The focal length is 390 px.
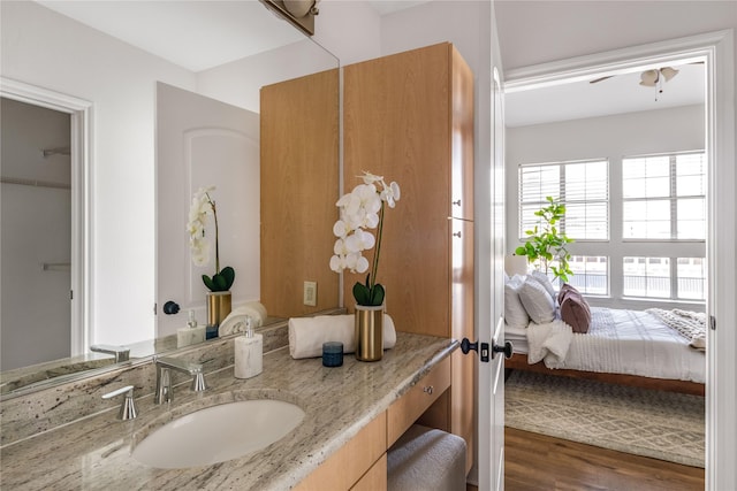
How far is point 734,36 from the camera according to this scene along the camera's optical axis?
5.30 feet

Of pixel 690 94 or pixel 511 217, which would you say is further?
pixel 511 217

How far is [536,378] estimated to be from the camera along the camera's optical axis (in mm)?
3633

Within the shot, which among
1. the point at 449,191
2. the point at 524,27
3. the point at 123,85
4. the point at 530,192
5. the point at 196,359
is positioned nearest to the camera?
the point at 123,85

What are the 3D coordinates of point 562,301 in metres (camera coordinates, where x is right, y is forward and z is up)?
(1.68, 3.34, -0.49)

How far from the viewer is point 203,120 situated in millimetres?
1220

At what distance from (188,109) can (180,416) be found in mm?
854

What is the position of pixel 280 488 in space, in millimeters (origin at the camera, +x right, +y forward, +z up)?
(-147, 645, -407)

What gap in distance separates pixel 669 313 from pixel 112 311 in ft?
15.2

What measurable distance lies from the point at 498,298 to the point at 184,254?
1.16 metres

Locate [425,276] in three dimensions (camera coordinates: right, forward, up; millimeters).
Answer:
(253, 1712, -138)

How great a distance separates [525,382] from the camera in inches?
140

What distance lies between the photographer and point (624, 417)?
2.80 metres

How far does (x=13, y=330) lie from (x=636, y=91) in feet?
18.0

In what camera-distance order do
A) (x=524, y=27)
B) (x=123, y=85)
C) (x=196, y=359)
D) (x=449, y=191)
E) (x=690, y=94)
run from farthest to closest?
(x=690, y=94), (x=524, y=27), (x=449, y=191), (x=196, y=359), (x=123, y=85)

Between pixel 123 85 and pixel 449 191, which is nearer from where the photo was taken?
pixel 123 85

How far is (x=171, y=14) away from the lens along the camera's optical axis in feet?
3.61

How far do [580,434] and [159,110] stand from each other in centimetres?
298

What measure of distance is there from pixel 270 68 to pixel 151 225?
81 cm

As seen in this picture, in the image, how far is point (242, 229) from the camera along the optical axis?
55.5 inches

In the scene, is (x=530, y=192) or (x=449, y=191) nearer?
(x=449, y=191)

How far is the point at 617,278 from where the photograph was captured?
5180 millimetres

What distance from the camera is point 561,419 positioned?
2787mm
